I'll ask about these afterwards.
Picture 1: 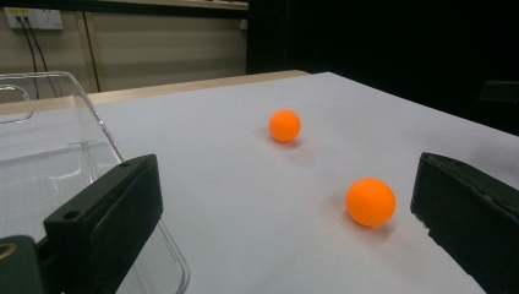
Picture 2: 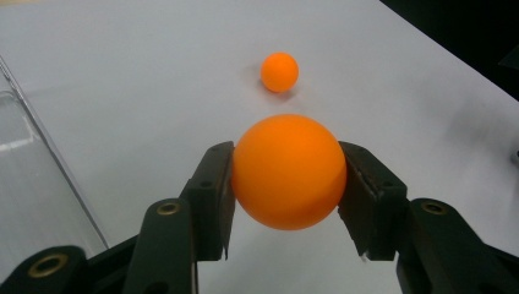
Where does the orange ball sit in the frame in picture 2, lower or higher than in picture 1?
higher
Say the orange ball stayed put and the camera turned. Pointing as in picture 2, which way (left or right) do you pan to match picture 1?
left
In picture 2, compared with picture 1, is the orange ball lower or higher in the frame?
higher
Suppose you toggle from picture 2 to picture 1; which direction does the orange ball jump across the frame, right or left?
right
